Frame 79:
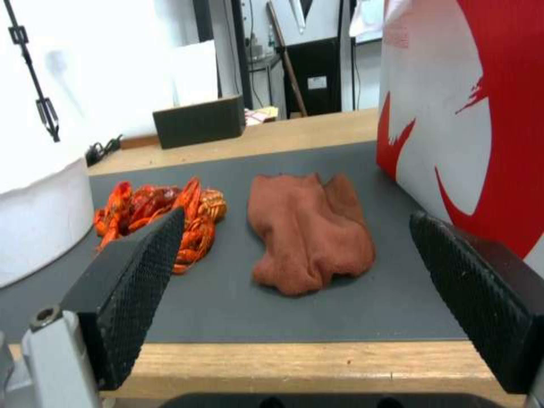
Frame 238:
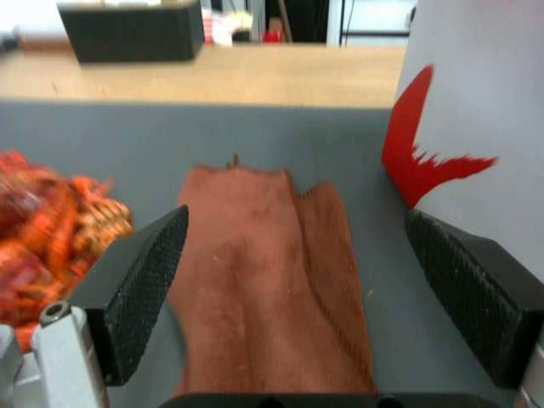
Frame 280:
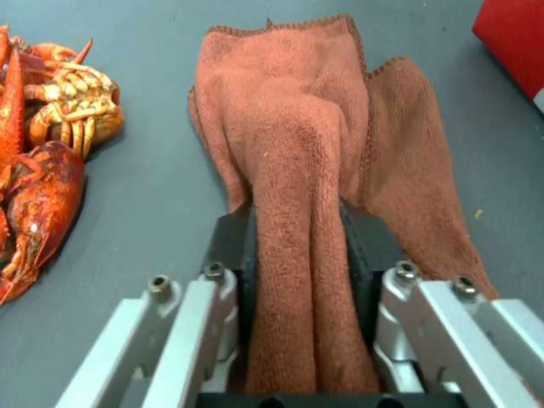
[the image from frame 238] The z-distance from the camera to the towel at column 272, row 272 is 18.5 centimetres.
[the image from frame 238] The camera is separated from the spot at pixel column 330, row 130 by 37.7 centimetres.
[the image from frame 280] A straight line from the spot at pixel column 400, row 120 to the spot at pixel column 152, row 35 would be 18.6 centimetres long.
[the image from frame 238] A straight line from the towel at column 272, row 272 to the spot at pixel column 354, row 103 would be 31.7 centimetres long.
